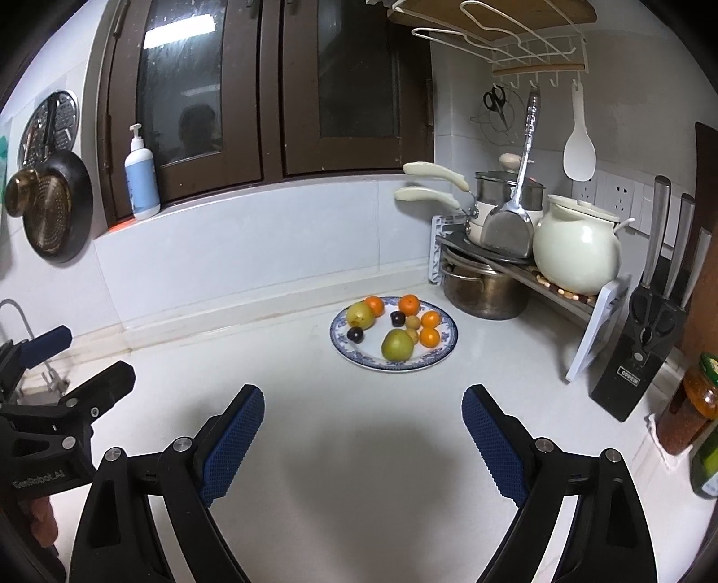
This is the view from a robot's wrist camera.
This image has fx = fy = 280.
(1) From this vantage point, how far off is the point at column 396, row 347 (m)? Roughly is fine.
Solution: 0.39 m
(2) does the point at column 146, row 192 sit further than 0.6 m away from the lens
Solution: No
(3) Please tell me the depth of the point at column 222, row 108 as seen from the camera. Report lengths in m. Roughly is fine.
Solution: 0.37 m
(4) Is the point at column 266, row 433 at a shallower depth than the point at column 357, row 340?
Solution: Yes
